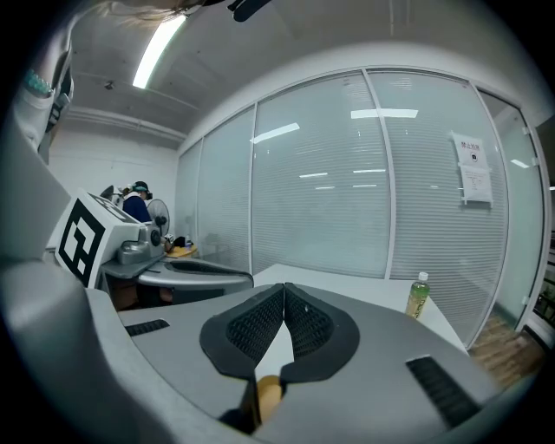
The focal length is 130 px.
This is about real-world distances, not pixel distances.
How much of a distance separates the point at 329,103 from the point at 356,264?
1.210 m

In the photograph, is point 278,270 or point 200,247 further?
point 200,247

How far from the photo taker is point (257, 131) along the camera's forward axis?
1.134m

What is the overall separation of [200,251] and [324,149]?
1.940m

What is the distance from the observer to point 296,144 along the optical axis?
0.945 m

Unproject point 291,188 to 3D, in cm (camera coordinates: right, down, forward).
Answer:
(8.2, -24.5, 97.4)

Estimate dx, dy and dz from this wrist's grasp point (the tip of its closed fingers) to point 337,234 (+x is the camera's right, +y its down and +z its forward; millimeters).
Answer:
(379, 37, 709)

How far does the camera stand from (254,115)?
1.144 metres

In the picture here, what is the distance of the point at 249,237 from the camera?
118.1 cm

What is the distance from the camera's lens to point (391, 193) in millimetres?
639

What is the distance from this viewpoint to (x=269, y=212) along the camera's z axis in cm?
107.9

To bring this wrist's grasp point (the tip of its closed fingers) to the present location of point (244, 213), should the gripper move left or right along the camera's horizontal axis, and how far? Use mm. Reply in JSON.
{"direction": "left", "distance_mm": 342}

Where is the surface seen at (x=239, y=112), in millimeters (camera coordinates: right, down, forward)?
(-491, -1295, 1260)

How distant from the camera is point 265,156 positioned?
1091 millimetres

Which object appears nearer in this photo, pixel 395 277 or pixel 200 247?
pixel 395 277

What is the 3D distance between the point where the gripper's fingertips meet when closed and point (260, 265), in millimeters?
1101

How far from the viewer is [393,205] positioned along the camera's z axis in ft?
2.086

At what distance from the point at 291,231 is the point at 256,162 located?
71.7 centimetres

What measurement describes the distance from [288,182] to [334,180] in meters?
0.344

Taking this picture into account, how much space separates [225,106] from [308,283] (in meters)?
2.318

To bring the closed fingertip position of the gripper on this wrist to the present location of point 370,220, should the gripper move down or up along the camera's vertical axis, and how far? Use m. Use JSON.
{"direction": "up", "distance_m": 0.054}

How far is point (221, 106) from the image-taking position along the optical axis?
148.6 centimetres

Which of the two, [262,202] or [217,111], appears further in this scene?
[217,111]

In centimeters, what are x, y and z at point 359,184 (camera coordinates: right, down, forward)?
(49.5, -23.1, 74.0)

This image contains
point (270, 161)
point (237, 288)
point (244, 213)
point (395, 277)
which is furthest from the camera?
point (244, 213)

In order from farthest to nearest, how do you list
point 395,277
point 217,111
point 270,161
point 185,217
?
1. point 185,217
2. point 217,111
3. point 270,161
4. point 395,277

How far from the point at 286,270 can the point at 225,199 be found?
98.1 cm
